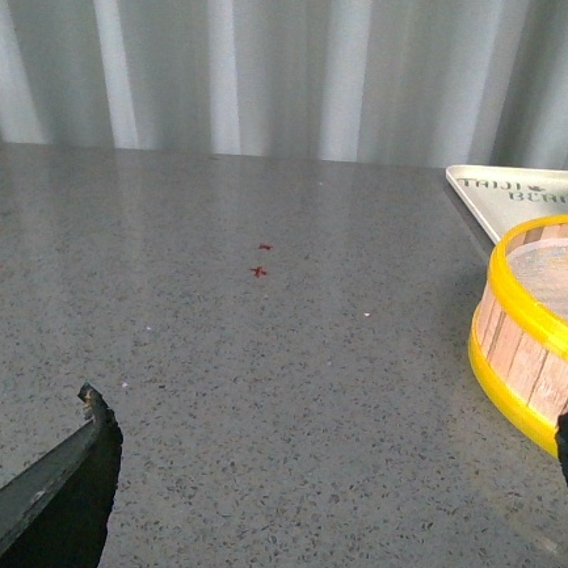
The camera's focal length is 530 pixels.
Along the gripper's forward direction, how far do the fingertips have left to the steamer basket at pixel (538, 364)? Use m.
Along the gripper's pointing direction, the steamer basket at pixel (538, 364) lies ahead of the fingertips by 0.135 meters.
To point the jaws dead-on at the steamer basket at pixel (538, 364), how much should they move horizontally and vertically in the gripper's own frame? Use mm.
To center the steamer basket at pixel (538, 364) on the tool axis, the gripper moves 115 millimeters to the right and 79 millimeters down.
